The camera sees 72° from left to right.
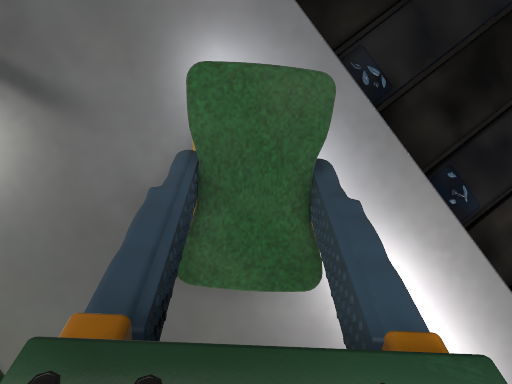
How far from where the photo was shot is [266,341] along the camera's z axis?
0.20 metres

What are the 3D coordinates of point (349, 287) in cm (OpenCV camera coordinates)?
(2.5, 2.6, 9.5)

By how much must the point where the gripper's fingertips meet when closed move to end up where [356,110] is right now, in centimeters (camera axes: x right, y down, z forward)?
(5.7, -3.5, 2.9)

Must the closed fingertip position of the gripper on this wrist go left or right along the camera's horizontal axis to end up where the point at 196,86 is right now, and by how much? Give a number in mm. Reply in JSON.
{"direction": "left", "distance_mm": 24}

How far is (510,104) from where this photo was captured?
23.3cm

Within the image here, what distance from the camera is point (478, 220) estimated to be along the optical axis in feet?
0.75

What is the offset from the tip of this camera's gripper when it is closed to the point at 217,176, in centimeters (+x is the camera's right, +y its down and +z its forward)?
(-1.5, 0.4, -2.0)

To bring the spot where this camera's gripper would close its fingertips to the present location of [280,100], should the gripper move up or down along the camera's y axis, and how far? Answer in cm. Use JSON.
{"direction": "up", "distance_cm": 2.9}

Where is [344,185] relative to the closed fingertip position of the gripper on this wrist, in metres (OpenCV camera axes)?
(0.050, 0.006, 0.029)

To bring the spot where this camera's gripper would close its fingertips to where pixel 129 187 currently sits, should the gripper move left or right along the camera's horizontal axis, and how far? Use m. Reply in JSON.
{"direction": "left", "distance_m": 0.067}

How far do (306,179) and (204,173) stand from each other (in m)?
0.04

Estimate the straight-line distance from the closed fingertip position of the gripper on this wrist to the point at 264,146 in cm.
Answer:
2.1

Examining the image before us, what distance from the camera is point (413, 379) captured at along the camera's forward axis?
0.06 meters

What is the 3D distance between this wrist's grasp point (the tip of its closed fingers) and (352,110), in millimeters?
71

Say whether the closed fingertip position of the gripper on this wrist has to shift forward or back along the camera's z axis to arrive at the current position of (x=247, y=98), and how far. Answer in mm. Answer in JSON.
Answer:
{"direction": "back", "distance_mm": 19}

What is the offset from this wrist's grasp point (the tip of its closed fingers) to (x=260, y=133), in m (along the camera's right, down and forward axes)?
(0.003, -0.015, -0.018)

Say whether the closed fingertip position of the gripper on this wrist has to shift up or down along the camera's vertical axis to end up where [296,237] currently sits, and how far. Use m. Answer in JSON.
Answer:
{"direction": "down", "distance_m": 0.029}

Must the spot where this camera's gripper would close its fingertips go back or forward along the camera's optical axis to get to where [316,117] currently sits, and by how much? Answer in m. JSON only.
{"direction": "back", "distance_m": 0.018}

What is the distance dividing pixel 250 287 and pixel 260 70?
0.09 m

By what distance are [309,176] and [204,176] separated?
1.73 inches
